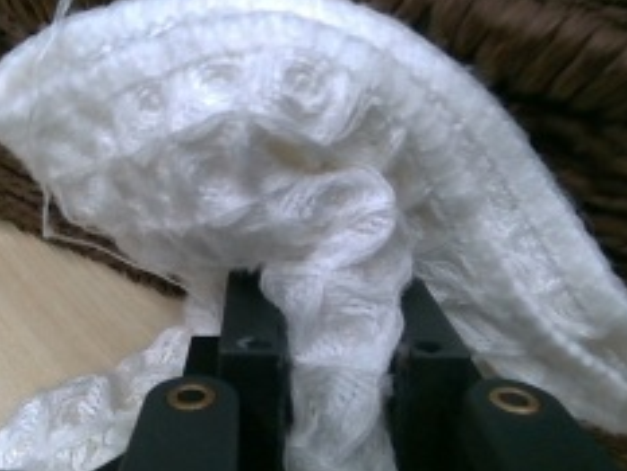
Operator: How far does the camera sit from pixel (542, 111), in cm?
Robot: ~8.2 cm
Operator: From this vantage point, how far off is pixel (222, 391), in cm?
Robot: ~7.0 cm
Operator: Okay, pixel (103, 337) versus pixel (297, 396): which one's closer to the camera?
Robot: pixel (297, 396)
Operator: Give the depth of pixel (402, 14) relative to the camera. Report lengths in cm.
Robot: ~7.8 cm
